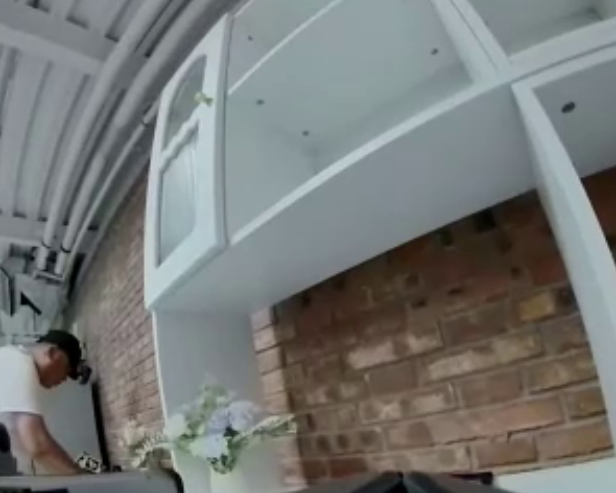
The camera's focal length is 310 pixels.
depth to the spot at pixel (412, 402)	51.7 cm
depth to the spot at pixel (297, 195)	39.1 cm
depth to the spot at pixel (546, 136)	21.2 cm
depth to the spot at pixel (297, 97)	62.3 cm
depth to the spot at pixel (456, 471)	42.0 cm
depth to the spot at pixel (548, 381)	36.0 cm
